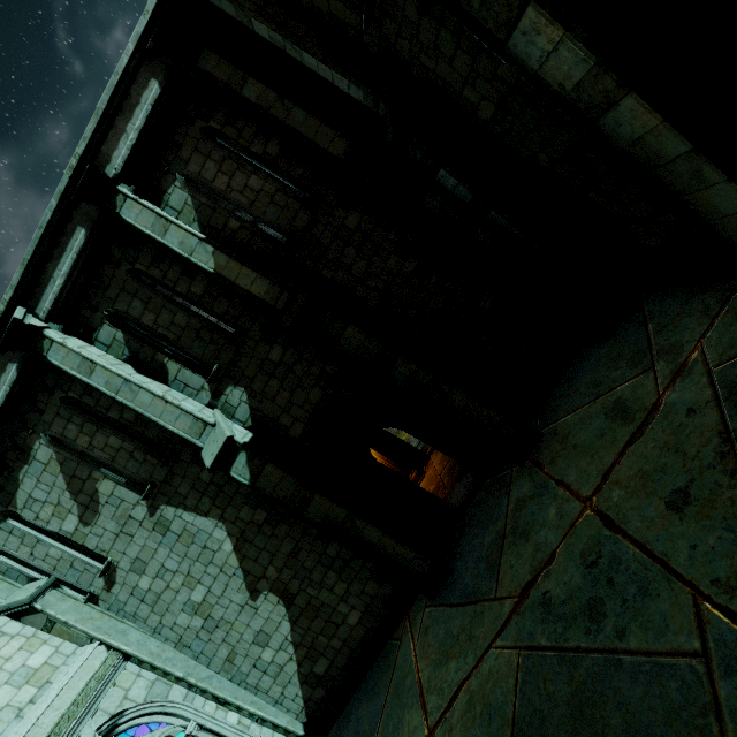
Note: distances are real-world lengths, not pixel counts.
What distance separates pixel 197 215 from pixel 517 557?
8.71 m

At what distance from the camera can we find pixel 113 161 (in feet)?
23.6

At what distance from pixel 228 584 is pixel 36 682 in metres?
3.64

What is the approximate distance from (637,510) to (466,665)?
3537 millimetres

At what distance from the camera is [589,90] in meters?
3.39

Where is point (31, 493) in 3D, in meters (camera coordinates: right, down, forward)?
(-7.45, 2.76, 8.15)

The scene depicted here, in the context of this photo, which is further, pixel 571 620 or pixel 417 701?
pixel 417 701

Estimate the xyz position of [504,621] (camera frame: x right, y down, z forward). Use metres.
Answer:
(2.03, 3.75, 5.47)

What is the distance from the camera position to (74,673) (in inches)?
285

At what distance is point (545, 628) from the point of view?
481 cm

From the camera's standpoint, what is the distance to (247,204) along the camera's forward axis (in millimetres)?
7570

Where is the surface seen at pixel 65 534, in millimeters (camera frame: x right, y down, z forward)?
(-6826, 3743, 8289)

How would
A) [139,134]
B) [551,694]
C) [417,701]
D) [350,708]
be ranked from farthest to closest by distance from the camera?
[350,708] → [139,134] → [417,701] → [551,694]

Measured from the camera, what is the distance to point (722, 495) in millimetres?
3789

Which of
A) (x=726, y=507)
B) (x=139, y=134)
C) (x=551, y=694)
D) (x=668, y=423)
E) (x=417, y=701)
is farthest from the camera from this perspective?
(x=139, y=134)

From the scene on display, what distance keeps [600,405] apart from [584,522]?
1.96m

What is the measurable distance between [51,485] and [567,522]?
1031 centimetres

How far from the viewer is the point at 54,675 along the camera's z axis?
7.32 meters

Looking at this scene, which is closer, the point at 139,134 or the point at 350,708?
the point at 139,134

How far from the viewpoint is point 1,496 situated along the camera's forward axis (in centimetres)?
814

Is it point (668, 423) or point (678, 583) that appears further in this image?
point (668, 423)

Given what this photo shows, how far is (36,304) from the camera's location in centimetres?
747

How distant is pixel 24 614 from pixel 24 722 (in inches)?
86.1
